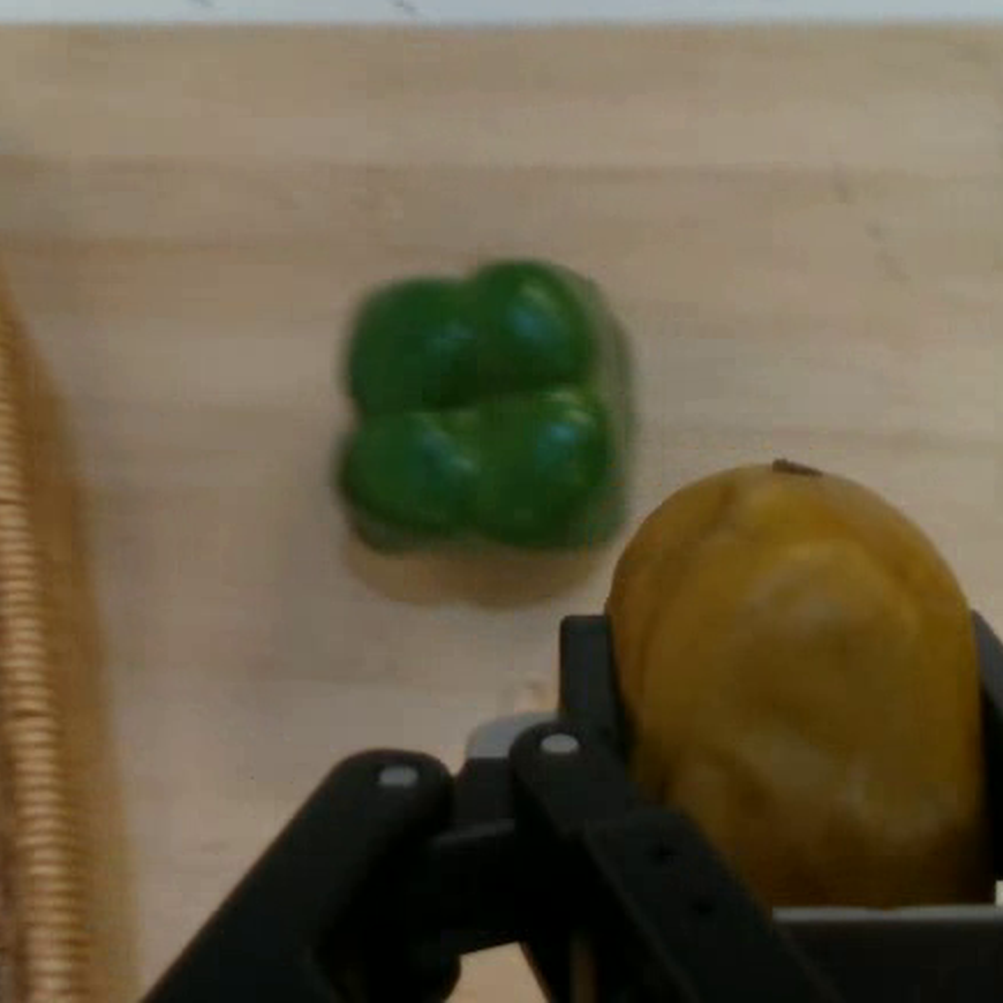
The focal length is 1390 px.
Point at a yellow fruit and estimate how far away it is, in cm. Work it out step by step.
Pixel: (801, 679)
Endpoints: (624, 701), (975, 673)
Size in pixels = sqrt((975 - 624)^2 + (701 - 673)^2) = 352 px
Physical size ≈ 3.8 cm
Depth = focal length * physical size / size in pixels = 1390 * 3.8 / 352 = 15.0 cm
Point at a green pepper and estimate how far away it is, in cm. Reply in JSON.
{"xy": [480, 404], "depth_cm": 29.3}
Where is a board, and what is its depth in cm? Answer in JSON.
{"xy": [930, 243], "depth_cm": 36.4}
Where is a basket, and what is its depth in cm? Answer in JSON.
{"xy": [17, 660], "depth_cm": 28.1}
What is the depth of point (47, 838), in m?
0.275
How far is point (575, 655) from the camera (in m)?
0.166
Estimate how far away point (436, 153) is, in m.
0.399
